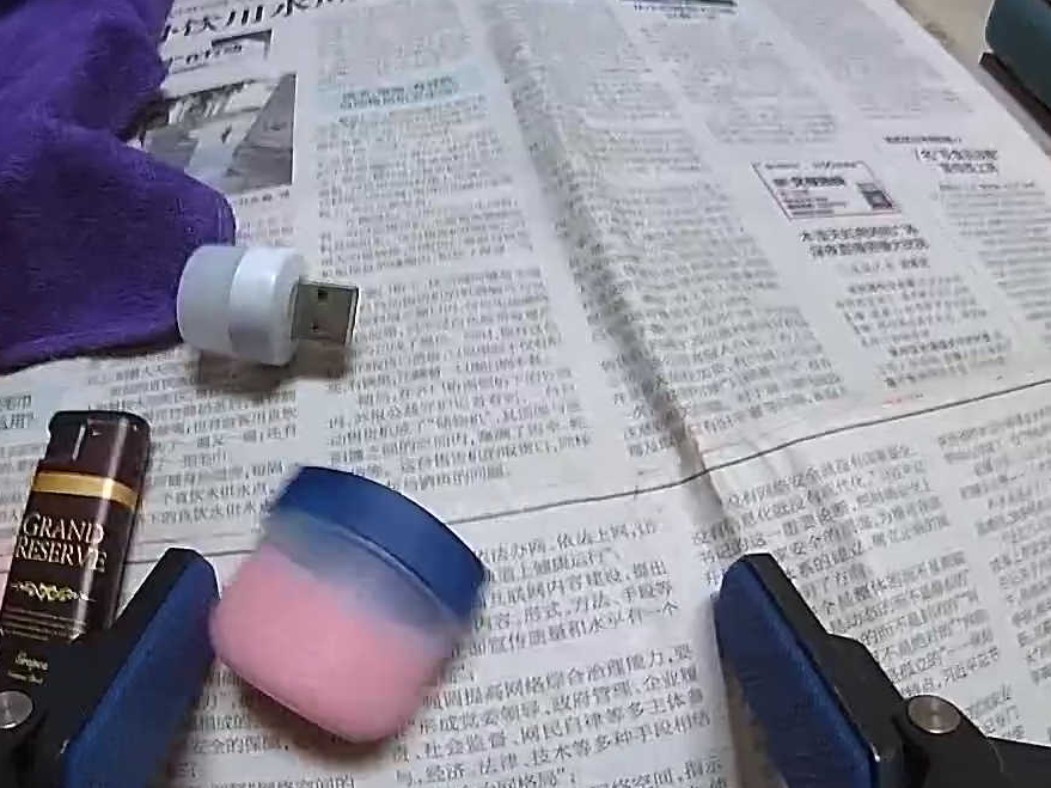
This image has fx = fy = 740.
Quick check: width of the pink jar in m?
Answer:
0.032 m
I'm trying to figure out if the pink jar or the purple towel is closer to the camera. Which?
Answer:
The pink jar
